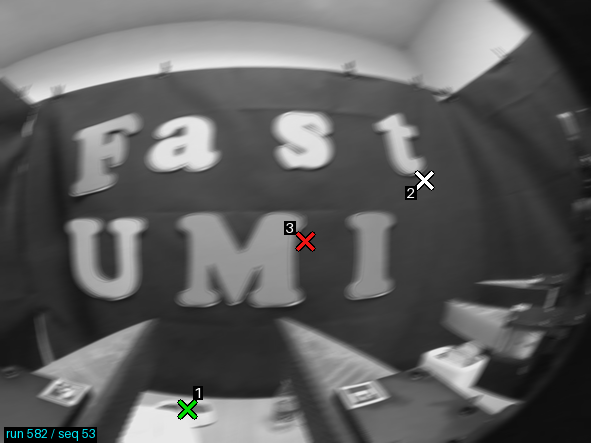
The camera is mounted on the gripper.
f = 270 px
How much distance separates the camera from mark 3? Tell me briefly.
Its depth is about 0.757 metres.
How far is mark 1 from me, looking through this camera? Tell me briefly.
I'd estimate 0.542 metres.
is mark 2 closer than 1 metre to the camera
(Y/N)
Y
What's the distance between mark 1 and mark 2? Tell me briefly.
1.096 metres
